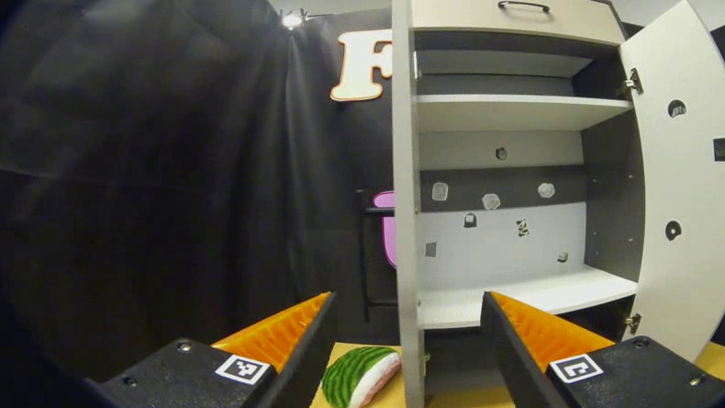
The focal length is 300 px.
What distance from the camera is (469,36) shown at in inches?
8.08

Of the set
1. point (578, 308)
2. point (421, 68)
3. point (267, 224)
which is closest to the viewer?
point (578, 308)

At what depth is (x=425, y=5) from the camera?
0.20 metres

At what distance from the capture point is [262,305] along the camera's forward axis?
1.232 ft

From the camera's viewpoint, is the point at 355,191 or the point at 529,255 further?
the point at 355,191

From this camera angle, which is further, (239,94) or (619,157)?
(239,94)

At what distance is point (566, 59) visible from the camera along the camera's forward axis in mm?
223

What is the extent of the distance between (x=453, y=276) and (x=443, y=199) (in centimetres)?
10.8

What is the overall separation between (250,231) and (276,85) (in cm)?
23.4

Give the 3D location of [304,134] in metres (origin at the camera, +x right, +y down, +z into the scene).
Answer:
(-0.087, -0.111, 0.408)

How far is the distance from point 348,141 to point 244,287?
26.7 centimetres

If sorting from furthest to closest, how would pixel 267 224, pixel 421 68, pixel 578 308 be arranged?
pixel 267 224, pixel 421 68, pixel 578 308

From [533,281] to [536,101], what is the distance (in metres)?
0.23

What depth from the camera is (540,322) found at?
0.322 feet

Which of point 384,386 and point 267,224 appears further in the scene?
point 267,224

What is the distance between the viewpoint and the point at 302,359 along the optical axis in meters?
0.09

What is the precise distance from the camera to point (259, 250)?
1.232ft

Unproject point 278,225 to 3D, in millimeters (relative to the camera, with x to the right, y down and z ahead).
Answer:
(-119, 36, 402)

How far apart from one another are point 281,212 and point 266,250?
2.53 inches

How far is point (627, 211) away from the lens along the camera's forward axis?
0.688 ft

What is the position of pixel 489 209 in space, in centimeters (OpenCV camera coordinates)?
(14.8, 1.1, 32.2)

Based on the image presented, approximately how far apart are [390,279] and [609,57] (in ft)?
1.38

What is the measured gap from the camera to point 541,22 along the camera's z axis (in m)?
0.18
